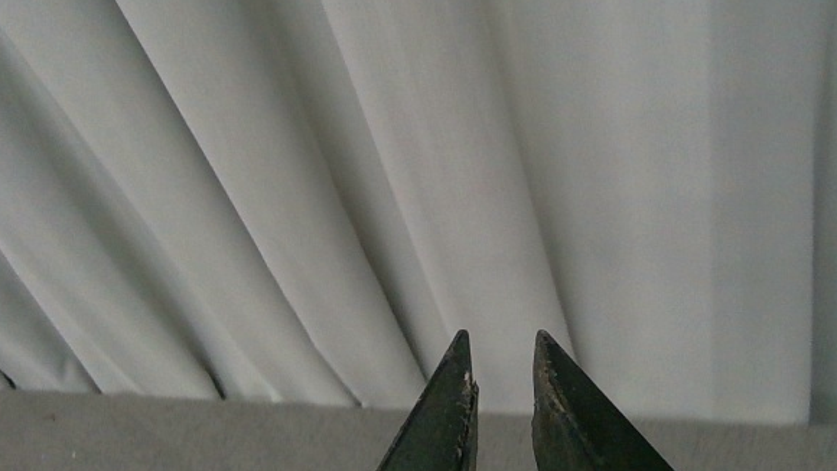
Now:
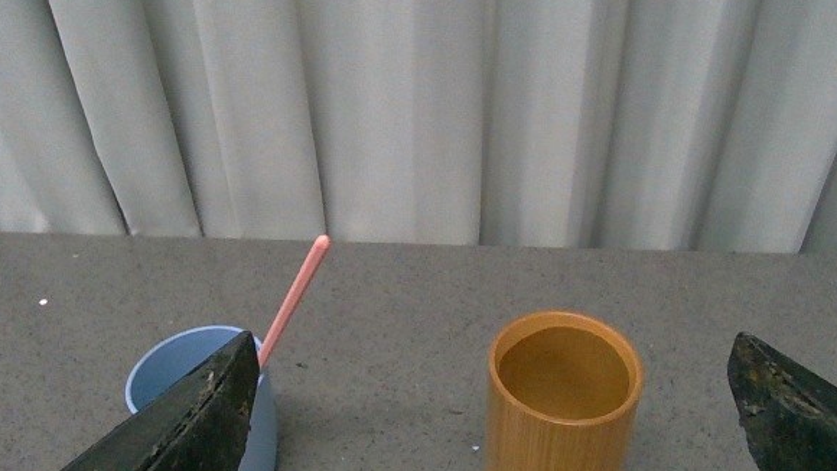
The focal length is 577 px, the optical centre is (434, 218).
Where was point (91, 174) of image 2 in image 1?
[309, 355]
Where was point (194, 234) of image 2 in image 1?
hidden
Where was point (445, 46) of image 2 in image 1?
[761, 193]
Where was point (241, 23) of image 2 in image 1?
[452, 205]
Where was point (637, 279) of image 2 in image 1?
out of view
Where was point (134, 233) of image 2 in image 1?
[365, 405]
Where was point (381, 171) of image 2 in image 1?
[660, 341]
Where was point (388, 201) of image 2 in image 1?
[672, 373]
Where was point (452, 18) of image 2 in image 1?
[773, 153]
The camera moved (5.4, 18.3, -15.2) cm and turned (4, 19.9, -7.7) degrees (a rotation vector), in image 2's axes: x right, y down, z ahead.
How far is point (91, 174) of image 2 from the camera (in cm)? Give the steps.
Match in image 1: (309, 355)
Lens distortion: small
Without the rotation = (309, 355) rotated by (-4, -19.9, 7.7) degrees = (42, 388)
Parallax in y = 388 - 174 = 214 px
Pixels from centre = 388 - 218 = 170 px
Depth = (focal length · move down - pixels from centre · move ahead) / parallax = (577 · 18.3 - 170 · (-15.2)) / 214 = (10559.1 - (-2584)) / 214 = 13143.1 / 214 = 61.4 cm
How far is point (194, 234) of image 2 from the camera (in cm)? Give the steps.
Match in image 1: hidden, so can't triangulate
Depth by eye ≈ 65.7 cm
